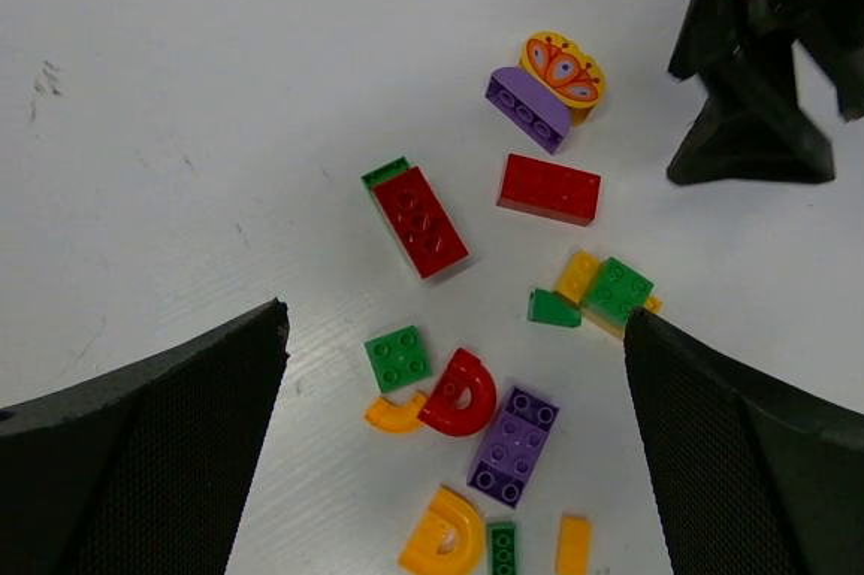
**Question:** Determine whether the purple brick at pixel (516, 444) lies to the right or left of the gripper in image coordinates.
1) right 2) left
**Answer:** 1

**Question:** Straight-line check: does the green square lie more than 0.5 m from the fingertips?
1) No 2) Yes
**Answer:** 1

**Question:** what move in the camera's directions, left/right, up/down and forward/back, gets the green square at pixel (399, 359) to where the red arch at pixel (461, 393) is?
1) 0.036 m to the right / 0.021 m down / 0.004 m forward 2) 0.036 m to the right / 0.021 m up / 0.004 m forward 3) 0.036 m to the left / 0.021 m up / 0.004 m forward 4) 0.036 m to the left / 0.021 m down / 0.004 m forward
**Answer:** 1

